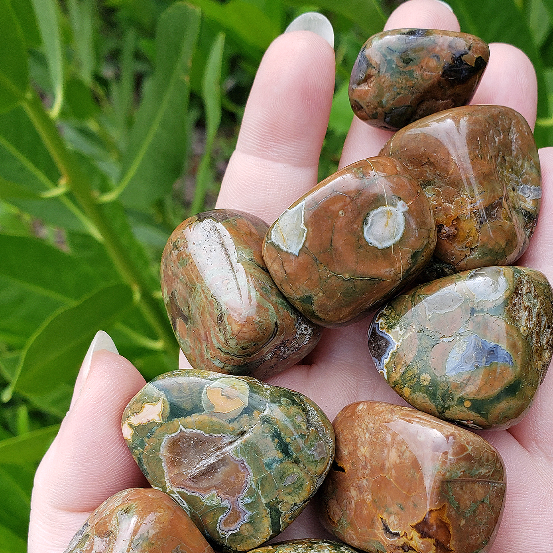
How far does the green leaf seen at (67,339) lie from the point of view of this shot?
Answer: The camera is 22.8 centimeters from the green leaf seen at (67,339).
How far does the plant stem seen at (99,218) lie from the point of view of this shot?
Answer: The camera is 24.5 centimeters from the plant stem seen at (99,218).
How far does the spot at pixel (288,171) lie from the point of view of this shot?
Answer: The camera is 23.7 centimeters from the spot at pixel (288,171).
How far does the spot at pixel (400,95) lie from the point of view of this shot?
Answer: The camera is 22.6 centimeters from the spot at pixel (400,95).
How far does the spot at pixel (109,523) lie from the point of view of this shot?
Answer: The camera is 19.3 centimeters from the spot at pixel (109,523).
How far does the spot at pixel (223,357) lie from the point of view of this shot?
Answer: The camera is 21.1 centimeters from the spot at pixel (223,357).
